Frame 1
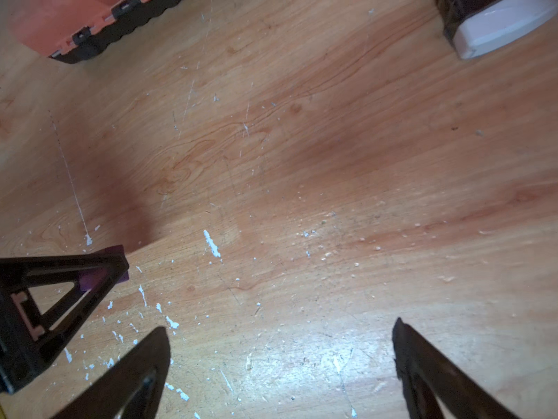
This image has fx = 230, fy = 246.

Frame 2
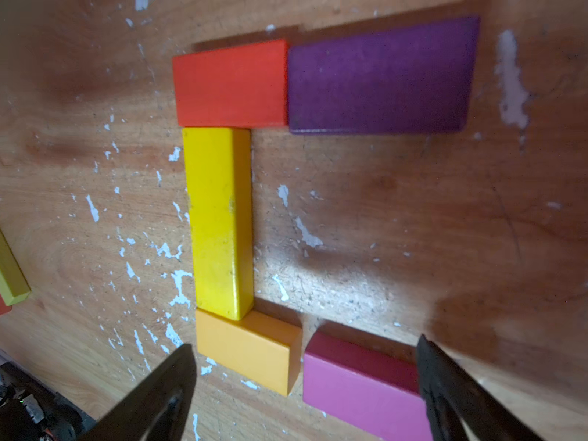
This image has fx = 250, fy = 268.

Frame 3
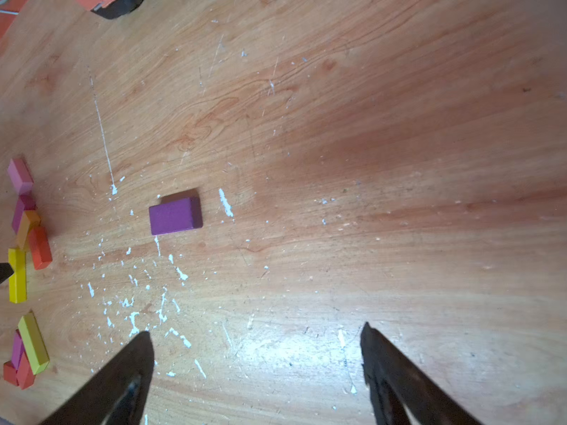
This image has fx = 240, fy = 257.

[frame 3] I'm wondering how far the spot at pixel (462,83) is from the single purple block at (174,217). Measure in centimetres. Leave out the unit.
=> 23.9
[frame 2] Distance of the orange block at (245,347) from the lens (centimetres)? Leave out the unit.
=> 13.1
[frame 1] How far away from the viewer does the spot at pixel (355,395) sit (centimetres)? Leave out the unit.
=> 17.7
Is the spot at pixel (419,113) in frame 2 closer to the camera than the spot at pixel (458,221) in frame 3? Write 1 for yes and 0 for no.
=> 1
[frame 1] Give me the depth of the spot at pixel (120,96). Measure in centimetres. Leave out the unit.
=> 26.5
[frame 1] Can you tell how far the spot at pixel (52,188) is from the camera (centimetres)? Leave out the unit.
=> 31.1
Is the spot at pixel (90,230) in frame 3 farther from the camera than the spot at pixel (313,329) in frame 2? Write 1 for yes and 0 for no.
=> 1
